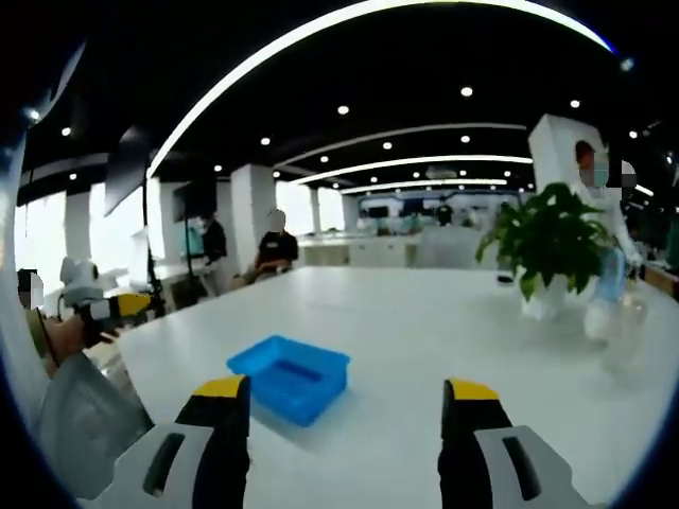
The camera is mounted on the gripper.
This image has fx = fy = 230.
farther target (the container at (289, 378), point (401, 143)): point (401, 143)
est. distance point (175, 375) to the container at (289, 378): 25 cm
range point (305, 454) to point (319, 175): 542 cm
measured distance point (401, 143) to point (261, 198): 295 cm
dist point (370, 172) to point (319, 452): 553 cm
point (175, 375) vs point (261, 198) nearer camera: point (175, 375)
